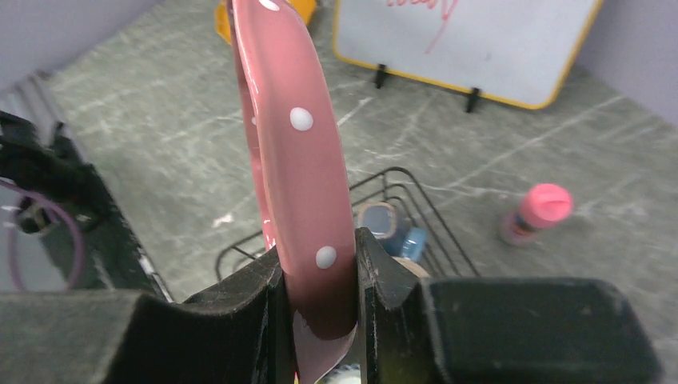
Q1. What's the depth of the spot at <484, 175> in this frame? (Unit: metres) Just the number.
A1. 0.506

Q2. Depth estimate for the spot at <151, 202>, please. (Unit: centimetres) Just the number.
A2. 56.2

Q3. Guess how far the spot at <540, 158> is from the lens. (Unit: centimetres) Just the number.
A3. 50.4

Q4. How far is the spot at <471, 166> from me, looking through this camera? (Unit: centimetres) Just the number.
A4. 51.4

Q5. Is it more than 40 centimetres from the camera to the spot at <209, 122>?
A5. Yes

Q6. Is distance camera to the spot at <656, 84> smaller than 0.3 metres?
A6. No

